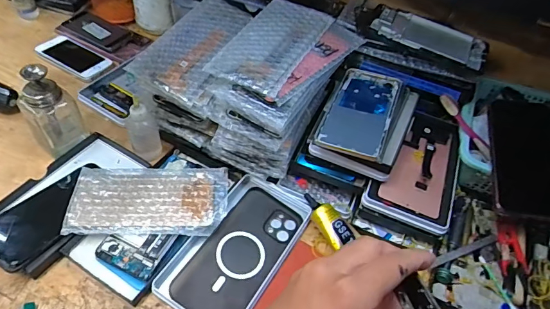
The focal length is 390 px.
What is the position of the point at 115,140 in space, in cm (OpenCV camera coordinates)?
(-21.8, -2.0, 53.4)

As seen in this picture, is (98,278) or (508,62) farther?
(508,62)

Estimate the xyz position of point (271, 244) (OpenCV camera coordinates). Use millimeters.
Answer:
(-4, 105, 451)

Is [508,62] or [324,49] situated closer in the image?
[324,49]

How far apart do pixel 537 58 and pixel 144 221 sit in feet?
1.750

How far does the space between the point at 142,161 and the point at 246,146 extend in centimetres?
16.2

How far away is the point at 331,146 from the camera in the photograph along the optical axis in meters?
0.432

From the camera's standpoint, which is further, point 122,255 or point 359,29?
point 359,29

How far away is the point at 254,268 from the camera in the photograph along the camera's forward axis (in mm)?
431

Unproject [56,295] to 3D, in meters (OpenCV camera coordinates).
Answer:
(-0.224, 0.145, 0.399)

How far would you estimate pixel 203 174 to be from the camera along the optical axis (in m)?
0.480

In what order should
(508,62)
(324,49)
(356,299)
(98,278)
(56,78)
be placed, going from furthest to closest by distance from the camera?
(56,78) > (508,62) > (324,49) > (98,278) > (356,299)

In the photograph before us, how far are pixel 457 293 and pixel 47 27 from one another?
29.96 inches

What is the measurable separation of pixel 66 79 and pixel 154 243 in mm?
326

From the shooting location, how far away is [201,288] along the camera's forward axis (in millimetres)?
405

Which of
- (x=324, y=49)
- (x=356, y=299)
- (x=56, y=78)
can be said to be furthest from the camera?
(x=56, y=78)

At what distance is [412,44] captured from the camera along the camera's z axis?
1.576ft

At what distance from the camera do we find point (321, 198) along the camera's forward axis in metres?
0.480

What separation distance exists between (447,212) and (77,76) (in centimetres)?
55.9

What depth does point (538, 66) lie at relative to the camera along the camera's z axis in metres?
0.518

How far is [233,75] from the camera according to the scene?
0.406 metres

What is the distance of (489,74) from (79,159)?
1.865 feet

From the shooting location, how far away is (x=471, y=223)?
1.564ft
